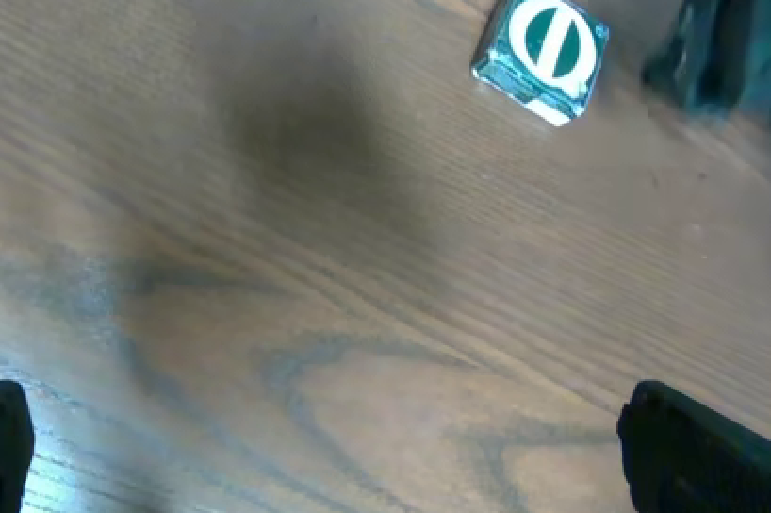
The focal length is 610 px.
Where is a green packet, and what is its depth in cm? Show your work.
Position in the image: (545, 40)
Opposite edges: (492, 20), (594, 81)
Span in the image = sqrt((594 - 492)^2 + (81 - 20)^2) = 119 px
Actual span: about 6.6 cm
Depth = focal length * actual span / span in the image = 610 * 6.6 / 119 = 33.8 cm
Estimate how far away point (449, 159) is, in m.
0.33
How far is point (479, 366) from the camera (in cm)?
30.5
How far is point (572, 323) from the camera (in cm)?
32.5
